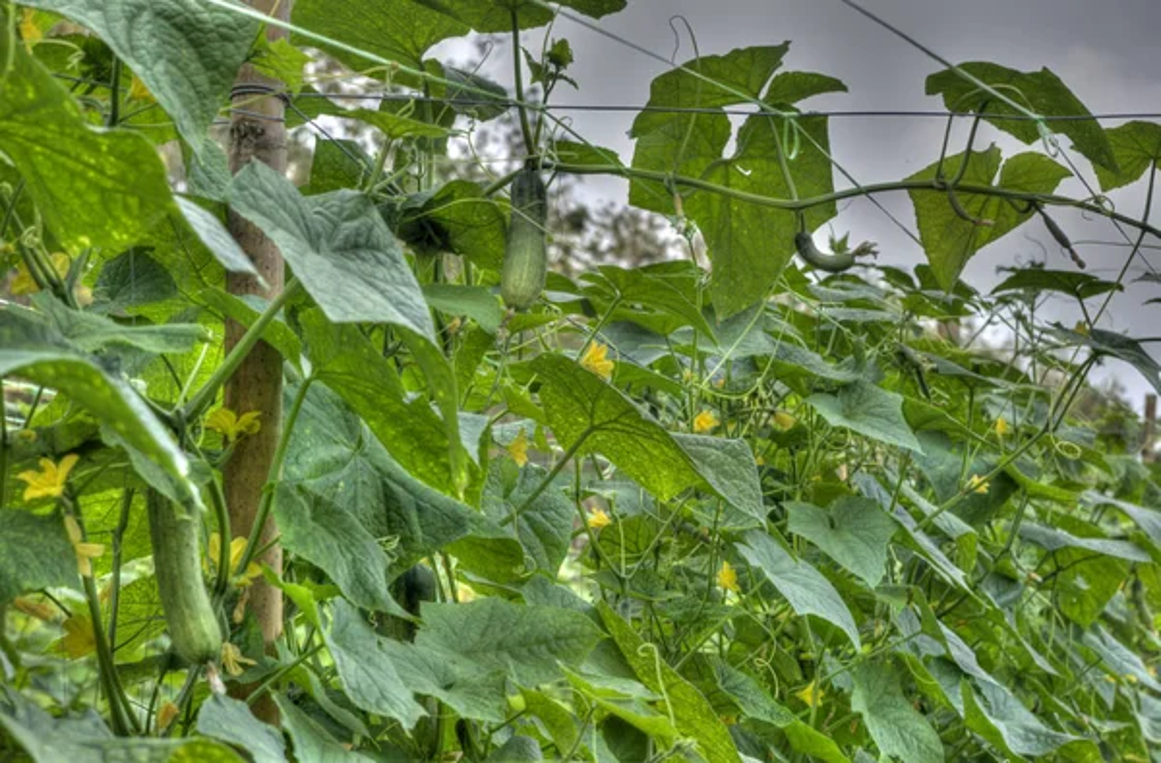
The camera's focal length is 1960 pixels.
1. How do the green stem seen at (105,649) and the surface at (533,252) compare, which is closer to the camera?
the green stem seen at (105,649)
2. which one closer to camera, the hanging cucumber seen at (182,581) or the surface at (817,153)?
the hanging cucumber seen at (182,581)
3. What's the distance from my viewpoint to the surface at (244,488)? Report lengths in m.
1.62 metres
